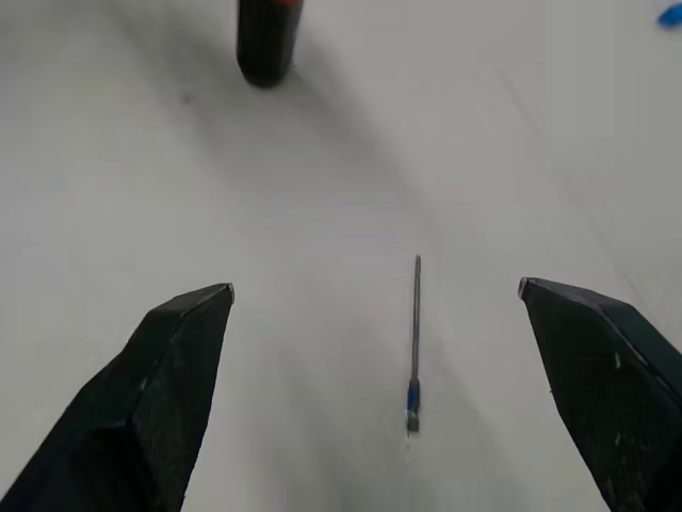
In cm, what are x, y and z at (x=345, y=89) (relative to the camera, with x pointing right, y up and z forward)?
(0.8, 12.2, 30.3)

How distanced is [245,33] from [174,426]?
236 millimetres

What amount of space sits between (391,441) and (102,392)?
0.206 m

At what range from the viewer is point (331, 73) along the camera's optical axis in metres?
0.303

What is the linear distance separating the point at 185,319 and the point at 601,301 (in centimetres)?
7.5

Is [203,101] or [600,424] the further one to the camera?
[203,101]

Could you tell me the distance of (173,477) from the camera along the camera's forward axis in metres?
0.067

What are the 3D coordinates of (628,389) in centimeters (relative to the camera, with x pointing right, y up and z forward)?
(4.6, -2.0, 6.5)

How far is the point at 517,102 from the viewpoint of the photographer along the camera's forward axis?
1.129 ft

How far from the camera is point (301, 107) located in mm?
289

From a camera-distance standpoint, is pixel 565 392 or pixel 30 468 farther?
pixel 565 392

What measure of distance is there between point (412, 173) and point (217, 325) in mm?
233

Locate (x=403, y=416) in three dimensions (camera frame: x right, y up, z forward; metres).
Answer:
(0.040, -0.091, 0.242)

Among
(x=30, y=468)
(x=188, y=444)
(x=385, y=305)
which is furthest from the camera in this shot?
(x=385, y=305)

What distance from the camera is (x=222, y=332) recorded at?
0.312 ft

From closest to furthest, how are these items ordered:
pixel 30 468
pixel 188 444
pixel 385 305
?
pixel 30 468, pixel 188 444, pixel 385 305

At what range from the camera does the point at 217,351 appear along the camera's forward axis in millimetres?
92

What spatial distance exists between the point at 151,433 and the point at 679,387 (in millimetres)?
75

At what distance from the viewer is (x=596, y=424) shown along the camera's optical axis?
72 mm

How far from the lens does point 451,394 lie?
0.821 ft

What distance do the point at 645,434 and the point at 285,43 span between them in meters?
0.255

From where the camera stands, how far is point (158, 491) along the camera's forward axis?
0.204 ft

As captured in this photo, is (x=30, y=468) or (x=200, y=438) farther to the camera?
(x=200, y=438)
